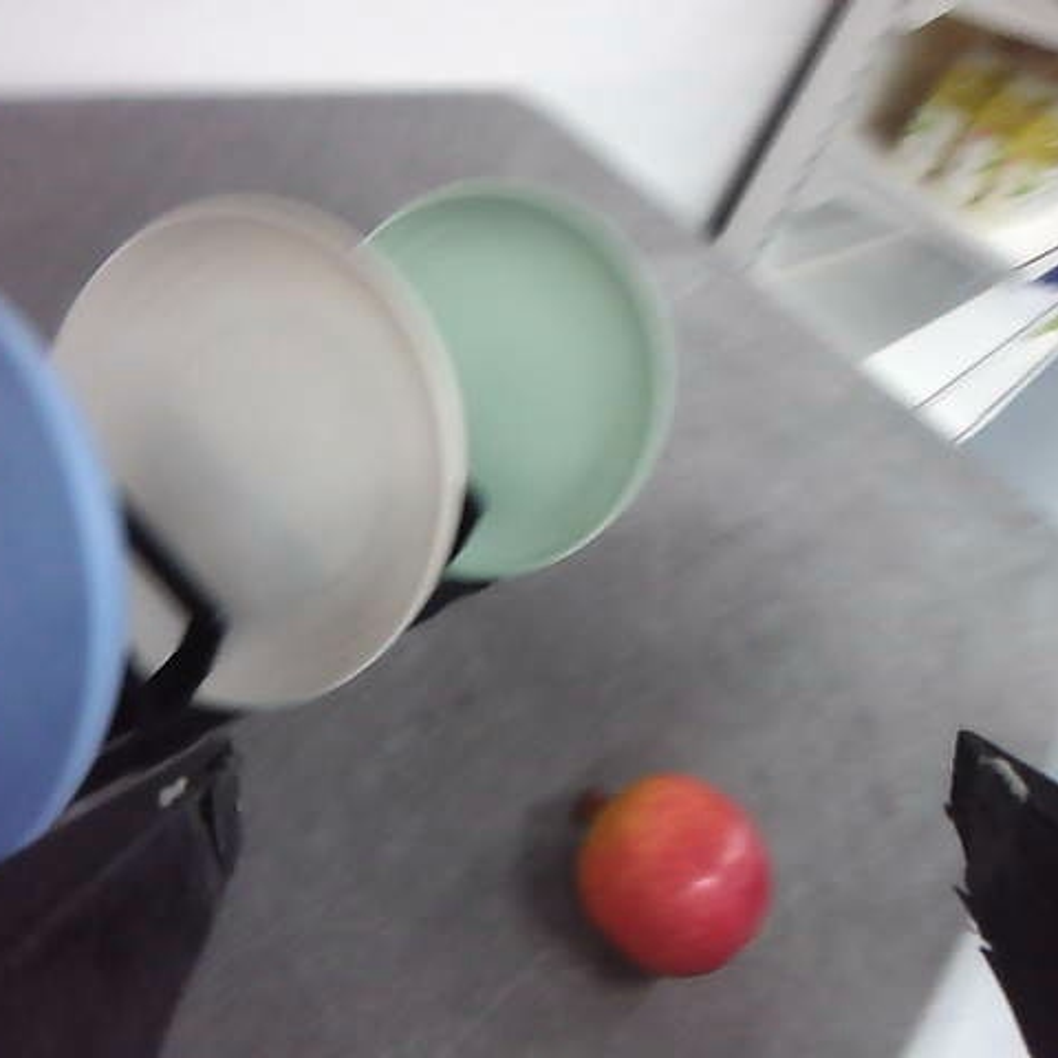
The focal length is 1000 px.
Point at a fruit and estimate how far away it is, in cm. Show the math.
Pixel: (673, 858)
Endpoints: (609, 800), (740, 946)
Size in the image = sqrt((740 - 609)^2 + (946 - 800)^2) = 196 px
Real size ≈ 7.8 cm
Depth = focal length * real size / size in the image = 1000 * 7.8 / 196 = 39.8 cm
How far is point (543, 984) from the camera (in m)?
0.416
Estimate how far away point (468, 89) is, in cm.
104.2
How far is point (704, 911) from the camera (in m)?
0.401
